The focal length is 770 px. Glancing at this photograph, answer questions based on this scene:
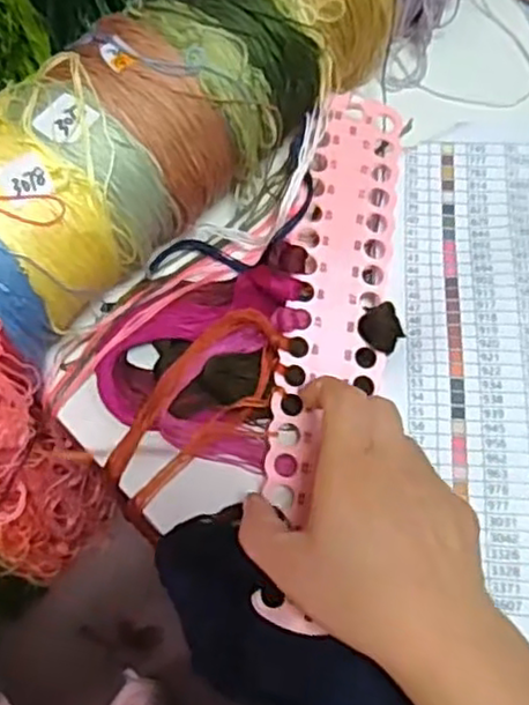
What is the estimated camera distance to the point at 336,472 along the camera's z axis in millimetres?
344

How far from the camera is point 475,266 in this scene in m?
0.448

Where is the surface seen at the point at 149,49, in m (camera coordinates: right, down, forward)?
(-0.057, -0.150, 0.371)

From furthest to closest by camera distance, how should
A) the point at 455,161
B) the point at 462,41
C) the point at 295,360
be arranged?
the point at 462,41 > the point at 455,161 > the point at 295,360

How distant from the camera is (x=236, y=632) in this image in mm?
381

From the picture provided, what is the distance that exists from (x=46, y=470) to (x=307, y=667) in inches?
7.67

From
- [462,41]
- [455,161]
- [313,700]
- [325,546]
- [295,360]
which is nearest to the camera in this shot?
[325,546]

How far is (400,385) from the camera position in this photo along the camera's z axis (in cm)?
42.3

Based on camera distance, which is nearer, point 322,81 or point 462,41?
point 322,81

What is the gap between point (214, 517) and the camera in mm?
395

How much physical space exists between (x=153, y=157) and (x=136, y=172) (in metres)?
0.011

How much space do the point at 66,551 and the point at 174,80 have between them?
1.396ft

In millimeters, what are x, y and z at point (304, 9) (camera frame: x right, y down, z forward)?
(20, -181, 403)

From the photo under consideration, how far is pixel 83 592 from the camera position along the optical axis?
1242 millimetres

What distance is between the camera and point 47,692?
3.970ft

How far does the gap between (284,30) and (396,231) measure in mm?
131

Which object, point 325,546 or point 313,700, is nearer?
point 325,546

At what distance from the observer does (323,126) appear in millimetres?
442

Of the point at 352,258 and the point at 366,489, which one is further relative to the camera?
the point at 352,258

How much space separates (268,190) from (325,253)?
6.2 cm

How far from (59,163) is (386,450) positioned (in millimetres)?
199

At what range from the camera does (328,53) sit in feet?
1.368

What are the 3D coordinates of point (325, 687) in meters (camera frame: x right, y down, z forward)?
(0.027, 0.154, 0.367)
